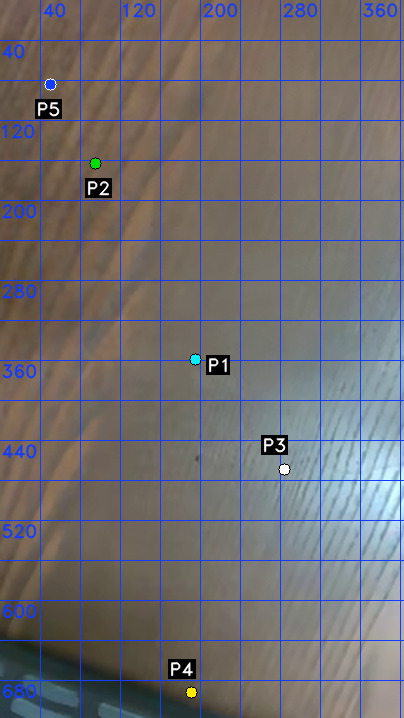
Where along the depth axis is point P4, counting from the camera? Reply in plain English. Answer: Point P4 sits about 32.8 cm away.
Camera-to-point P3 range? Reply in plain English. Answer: Looks like 32.8 cm.
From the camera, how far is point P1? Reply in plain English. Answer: It's about 32.5 cm away.
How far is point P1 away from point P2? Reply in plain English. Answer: Somewhere around 11.4 cm.
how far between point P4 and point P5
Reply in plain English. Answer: About 33.0 cm.
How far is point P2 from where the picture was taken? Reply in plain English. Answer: Somewhere near 32.2 cm.
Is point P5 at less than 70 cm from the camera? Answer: Yes.
